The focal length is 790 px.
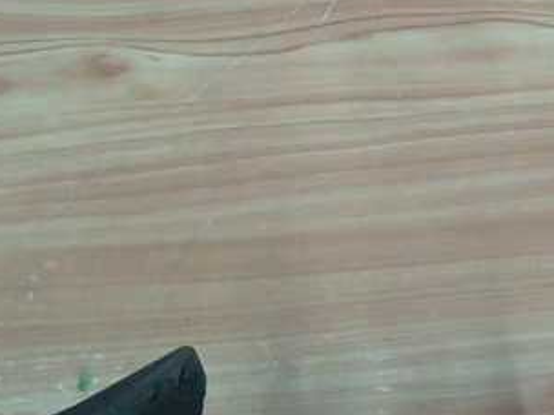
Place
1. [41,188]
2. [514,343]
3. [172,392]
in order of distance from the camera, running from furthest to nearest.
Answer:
[41,188] > [514,343] > [172,392]

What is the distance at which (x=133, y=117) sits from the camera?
0.22m

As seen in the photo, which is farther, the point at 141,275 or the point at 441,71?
the point at 441,71

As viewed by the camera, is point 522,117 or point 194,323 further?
point 522,117

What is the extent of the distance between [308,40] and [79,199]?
0.08 metres

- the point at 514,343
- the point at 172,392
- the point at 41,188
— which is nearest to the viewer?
the point at 172,392

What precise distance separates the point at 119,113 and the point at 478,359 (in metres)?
0.12

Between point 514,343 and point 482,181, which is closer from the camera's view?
point 514,343

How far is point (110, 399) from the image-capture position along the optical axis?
121 millimetres

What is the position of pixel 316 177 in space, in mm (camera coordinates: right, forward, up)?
(11, 216, 8)

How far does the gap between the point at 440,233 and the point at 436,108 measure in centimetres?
4.0

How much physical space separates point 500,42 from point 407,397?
4.54 inches

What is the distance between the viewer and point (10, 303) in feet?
0.66

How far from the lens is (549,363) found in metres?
0.19

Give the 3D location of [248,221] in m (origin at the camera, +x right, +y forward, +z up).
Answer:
(-0.006, 0.210, -0.004)

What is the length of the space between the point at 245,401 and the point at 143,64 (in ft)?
0.33

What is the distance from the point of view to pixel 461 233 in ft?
0.68

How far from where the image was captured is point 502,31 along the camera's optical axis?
0.783ft

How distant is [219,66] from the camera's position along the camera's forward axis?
0.762 feet

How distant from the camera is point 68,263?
0.20m

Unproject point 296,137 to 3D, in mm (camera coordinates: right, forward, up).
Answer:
(6, 222, 19)

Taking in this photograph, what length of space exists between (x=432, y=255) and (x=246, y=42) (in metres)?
0.08

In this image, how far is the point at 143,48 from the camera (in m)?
0.23
